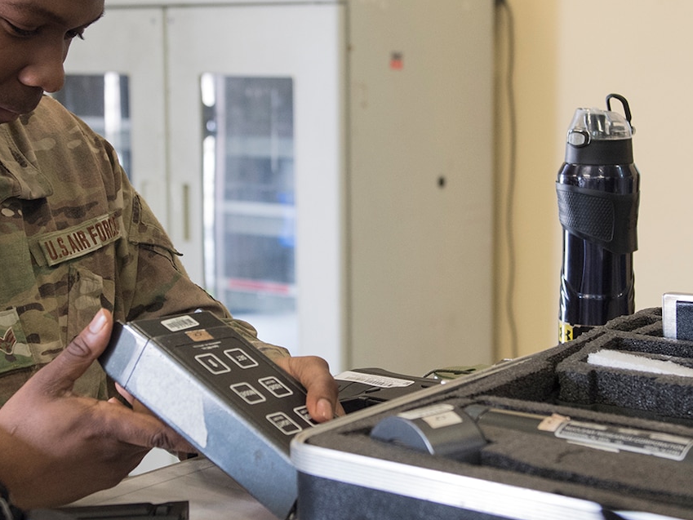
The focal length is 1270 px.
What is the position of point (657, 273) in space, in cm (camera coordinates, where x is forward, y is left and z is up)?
(346, -85, -3)

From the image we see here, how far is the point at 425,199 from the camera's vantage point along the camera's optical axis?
3462mm

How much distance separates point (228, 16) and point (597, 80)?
1.03 m

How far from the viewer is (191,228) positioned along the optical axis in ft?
11.5

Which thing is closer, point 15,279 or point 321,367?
point 321,367

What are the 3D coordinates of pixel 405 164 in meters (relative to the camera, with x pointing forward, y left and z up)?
(3.39, -0.16, 0.26)

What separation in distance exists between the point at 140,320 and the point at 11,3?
1.20ft

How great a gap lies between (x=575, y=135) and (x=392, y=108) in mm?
1958

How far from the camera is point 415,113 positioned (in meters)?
3.39

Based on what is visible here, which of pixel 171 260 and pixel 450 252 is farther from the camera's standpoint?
pixel 450 252

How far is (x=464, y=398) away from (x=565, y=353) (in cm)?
19

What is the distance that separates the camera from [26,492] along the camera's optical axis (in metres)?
1.09

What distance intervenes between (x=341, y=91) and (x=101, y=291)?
1.70 m

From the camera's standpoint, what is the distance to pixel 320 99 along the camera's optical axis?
319 cm

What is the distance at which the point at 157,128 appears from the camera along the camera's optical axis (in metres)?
3.51

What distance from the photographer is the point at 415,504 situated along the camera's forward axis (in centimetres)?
82

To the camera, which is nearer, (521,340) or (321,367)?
(321,367)

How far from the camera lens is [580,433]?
2.90 ft

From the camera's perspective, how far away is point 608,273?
54.2 inches

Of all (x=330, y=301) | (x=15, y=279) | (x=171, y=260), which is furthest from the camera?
(x=330, y=301)

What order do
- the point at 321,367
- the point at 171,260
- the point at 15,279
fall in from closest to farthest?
the point at 321,367 → the point at 15,279 → the point at 171,260

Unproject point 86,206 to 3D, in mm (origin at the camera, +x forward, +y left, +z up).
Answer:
(1579, 324, 66)

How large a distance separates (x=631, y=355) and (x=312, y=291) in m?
2.21
